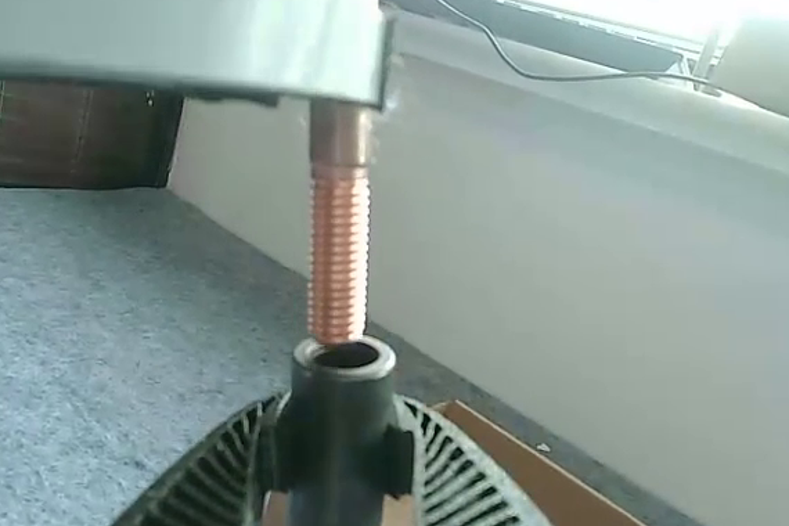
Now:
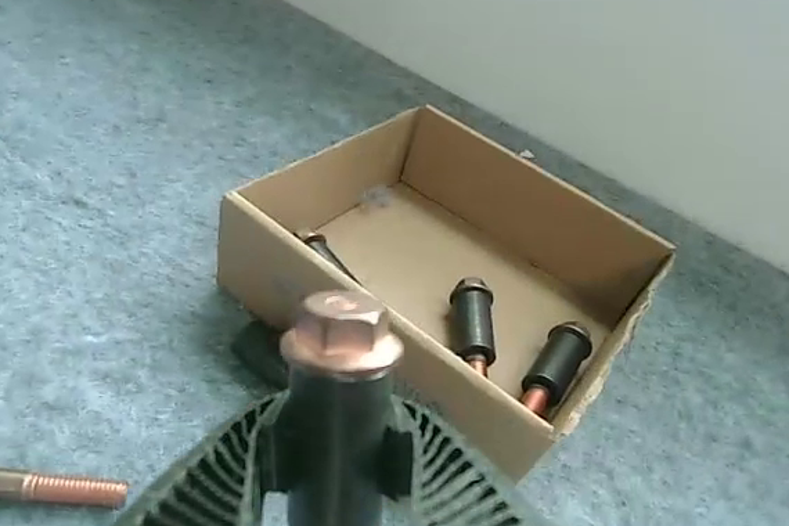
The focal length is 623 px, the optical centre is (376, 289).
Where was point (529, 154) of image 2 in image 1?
[545, 447]
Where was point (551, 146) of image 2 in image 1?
[567, 440]
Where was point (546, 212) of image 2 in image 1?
[563, 510]
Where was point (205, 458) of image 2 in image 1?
on the gripper
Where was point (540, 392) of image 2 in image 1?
out of view
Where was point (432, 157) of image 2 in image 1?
hidden
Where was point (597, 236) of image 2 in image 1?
out of view
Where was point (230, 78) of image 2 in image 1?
[282, 357]
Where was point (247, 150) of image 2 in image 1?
hidden
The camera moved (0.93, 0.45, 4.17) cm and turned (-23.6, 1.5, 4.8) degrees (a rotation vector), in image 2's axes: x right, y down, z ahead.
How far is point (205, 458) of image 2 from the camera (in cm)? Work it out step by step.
Same point in image 1: it moves with the camera, so can't triangulate
Depth: about 9.7 cm
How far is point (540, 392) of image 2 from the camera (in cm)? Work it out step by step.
Same point in image 1: out of view, so can't triangulate
Depth: about 26.5 cm
